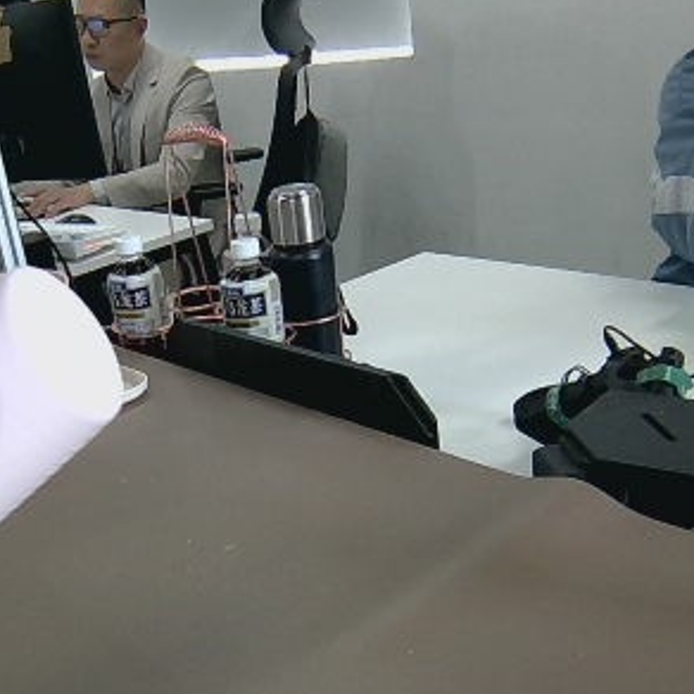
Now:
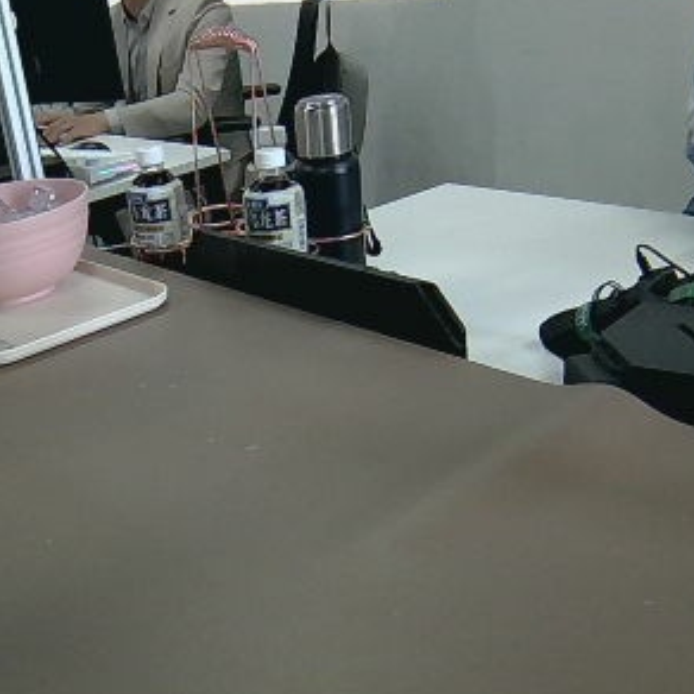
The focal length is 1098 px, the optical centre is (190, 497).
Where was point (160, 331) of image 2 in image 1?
[141, 422]
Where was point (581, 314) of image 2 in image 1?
[551, 397]
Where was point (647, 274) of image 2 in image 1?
[615, 354]
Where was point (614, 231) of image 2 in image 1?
[585, 302]
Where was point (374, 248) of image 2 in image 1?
[350, 328]
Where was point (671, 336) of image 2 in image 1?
[635, 427]
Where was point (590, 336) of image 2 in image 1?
[560, 420]
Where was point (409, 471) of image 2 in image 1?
[382, 572]
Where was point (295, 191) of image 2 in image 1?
[270, 279]
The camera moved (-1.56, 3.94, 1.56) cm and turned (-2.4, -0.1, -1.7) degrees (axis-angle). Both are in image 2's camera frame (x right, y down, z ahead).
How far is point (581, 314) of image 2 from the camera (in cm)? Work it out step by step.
Match in image 1: (551, 397)
Lens distortion: small
Without the rotation = (551, 397) rotated by (2.4, 0.1, 1.7) degrees = (558, 361)
Disparity in y = 361 - 314 = 47 px
Pixels from centre = 361 - 497 = -136 px
Depth = (focal length * move down - pixels from centre * move ahead) / disparity = (1098 * 3.94 - (-136) * 1.56) / 47 = (4326.12 - (-212.16)) / 47 = 4538.28 / 47 = 96.6 cm
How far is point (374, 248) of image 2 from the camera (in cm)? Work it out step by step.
Match in image 1: (350, 328)
Lens distortion: small
Without the rotation = (350, 328) rotated by (2.4, 0.1, 1.7) degrees = (359, 285)
Disparity in y = 285 - 248 = 37 px
Pixels from centre = 285 - 497 = -212 px
Depth = (focal length * move down - pixels from centre * move ahead) / disparity = (1098 * 3.94 - (-212) * 1.56) / 37 = (4326.12 - (-330.72)) / 37 = 4656.84 / 37 = 125.9 cm
